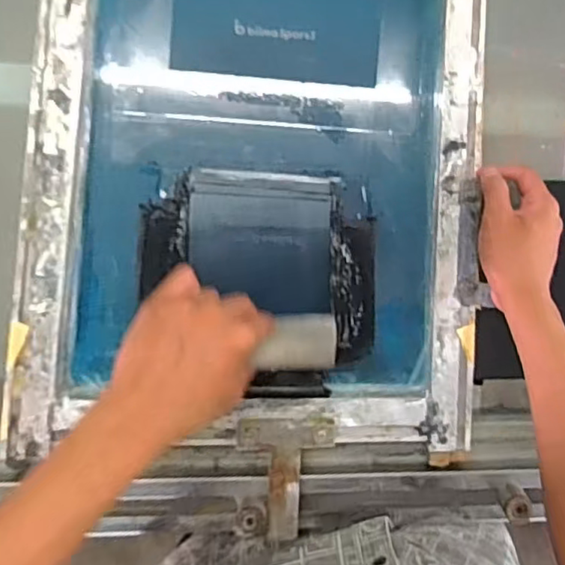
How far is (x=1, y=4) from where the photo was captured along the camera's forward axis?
0.555m

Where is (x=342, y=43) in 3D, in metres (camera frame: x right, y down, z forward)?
(0.056, -0.226, 0.518)

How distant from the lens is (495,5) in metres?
0.503

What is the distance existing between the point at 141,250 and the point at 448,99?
30.8 centimetres

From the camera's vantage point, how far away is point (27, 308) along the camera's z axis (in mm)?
549

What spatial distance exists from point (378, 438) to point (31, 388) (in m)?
0.288

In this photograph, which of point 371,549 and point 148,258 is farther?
point 148,258

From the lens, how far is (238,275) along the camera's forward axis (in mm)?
556

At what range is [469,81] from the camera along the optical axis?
48.9 cm

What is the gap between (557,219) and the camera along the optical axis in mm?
445

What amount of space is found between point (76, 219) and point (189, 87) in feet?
0.494

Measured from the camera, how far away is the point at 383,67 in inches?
20.33

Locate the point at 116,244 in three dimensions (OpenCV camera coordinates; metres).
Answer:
(-0.140, -0.040, 0.562)

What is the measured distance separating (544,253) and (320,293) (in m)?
0.205

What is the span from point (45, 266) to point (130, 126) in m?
0.136

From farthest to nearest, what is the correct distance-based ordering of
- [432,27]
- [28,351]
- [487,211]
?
[28,351] → [432,27] → [487,211]

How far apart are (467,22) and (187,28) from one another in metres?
0.259

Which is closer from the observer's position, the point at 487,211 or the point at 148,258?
the point at 487,211

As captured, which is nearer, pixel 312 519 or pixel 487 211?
pixel 487 211

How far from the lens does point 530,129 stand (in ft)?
1.678

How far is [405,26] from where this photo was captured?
509mm

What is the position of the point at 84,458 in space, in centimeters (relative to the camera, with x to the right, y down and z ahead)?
(-10.6, 9.4, 39.3)

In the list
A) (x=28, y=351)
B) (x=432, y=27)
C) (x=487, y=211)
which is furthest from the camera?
(x=28, y=351)
